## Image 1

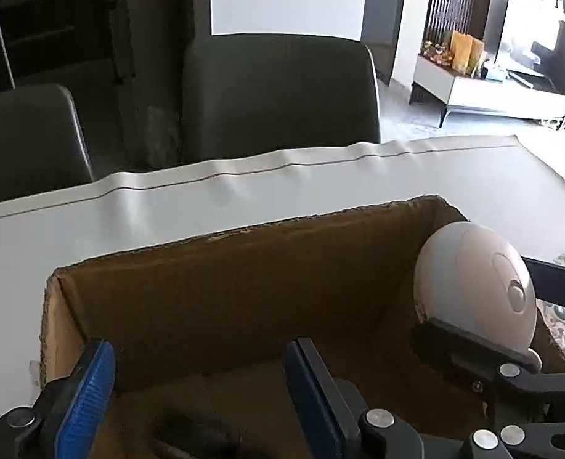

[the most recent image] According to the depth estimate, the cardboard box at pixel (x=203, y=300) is 0.21 meters from the camera.
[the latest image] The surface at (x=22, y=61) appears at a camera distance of 2.27 meters.
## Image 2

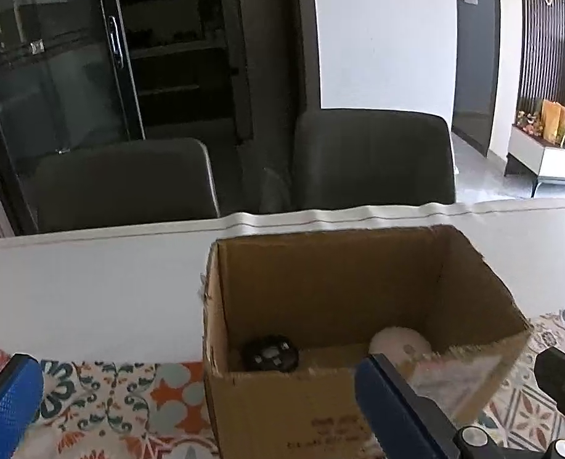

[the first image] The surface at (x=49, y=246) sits 0.36 meters from the camera.
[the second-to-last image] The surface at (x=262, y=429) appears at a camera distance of 0.25 meters.
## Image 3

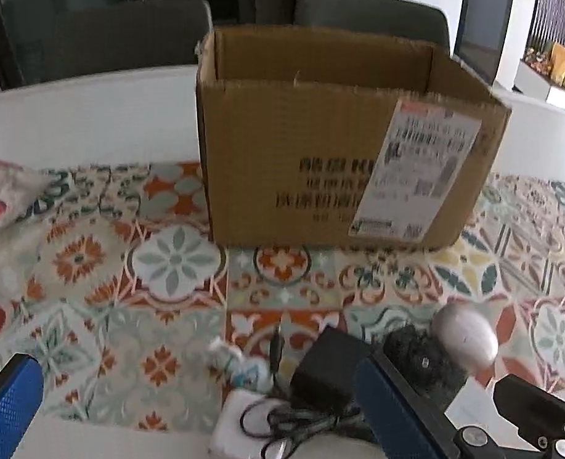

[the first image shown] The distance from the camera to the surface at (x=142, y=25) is 1.20 meters.
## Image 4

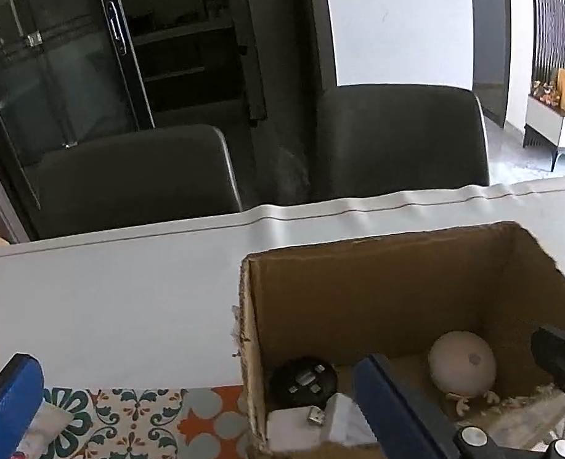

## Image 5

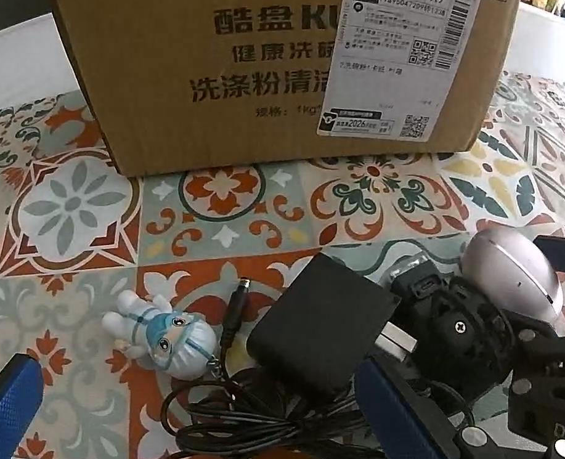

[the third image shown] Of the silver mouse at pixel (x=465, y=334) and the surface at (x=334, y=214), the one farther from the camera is the surface at (x=334, y=214).
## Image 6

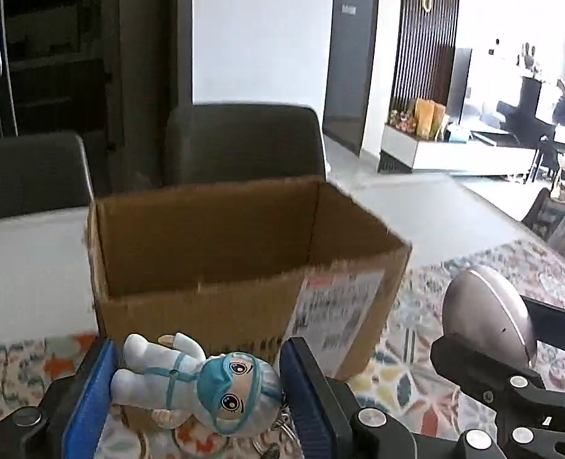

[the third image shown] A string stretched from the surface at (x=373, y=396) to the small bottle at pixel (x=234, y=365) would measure 0.15 meters.
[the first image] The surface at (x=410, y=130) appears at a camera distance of 2.33 meters.
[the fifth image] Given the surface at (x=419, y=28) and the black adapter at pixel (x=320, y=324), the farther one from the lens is the surface at (x=419, y=28).
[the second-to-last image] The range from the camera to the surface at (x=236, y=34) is 0.15 meters.
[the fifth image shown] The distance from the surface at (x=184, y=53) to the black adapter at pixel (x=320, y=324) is 0.13 meters.
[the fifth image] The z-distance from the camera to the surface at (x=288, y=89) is 0.18 meters.
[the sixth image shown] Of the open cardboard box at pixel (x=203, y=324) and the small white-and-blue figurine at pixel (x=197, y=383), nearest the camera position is the small white-and-blue figurine.
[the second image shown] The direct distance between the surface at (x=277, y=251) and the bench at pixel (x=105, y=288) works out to 0.30 meters.
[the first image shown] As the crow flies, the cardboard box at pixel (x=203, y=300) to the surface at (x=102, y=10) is 3.02 meters.
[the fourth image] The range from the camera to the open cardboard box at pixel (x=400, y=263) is 0.28 meters.
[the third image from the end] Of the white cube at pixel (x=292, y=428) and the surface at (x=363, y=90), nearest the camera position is the white cube at pixel (x=292, y=428).
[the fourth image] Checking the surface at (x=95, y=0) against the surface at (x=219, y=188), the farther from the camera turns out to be the surface at (x=95, y=0).
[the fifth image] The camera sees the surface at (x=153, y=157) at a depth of 0.20 meters.
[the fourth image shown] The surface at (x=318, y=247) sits 0.27 meters from the camera.
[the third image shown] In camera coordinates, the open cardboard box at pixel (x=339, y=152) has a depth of 0.26 meters.
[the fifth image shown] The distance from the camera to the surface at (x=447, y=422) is 0.08 meters.
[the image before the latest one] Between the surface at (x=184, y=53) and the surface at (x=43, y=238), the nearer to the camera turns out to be the surface at (x=184, y=53).
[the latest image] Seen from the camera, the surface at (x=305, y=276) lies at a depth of 0.24 meters.
